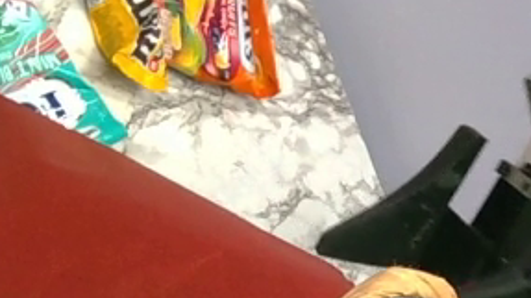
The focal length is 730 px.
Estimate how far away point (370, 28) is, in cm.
87.2
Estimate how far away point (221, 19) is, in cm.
64.5
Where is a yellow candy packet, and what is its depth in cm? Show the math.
Pixel: (124, 13)
Edges: (89, 21), (154, 5)
Size in the image = √((154 − 89)² + (21 − 5)²) = 67 px
Actual size ≈ 5.0 cm
Depth = focal length × actual size / size in the image = 730 × 5.0 / 67 = 54.5 cm
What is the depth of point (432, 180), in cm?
44.5
